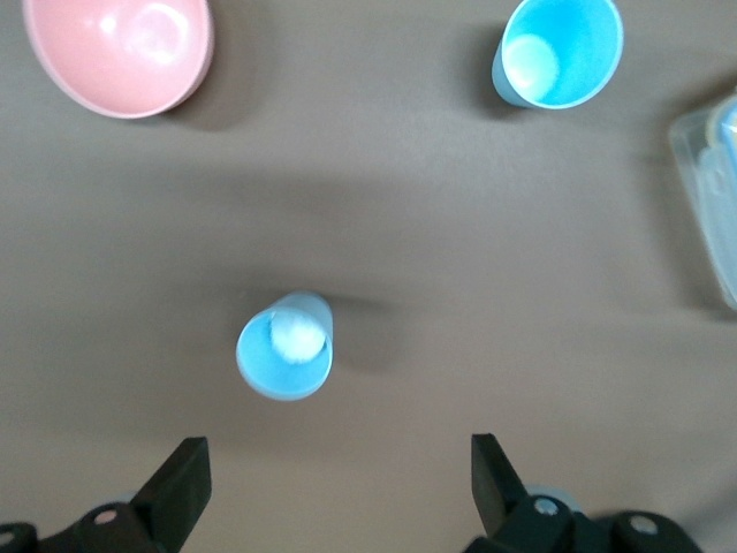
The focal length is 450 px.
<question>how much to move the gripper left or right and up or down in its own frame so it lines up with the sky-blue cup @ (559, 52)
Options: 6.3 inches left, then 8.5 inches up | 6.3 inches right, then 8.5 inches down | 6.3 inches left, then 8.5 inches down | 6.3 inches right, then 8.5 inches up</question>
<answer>6.3 inches right, then 8.5 inches up</answer>
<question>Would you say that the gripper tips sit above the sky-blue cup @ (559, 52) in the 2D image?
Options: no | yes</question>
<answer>no</answer>
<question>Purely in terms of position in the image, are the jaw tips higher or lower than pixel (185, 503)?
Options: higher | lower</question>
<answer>higher</answer>
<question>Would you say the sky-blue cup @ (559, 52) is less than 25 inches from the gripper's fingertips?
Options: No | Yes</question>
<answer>Yes</answer>
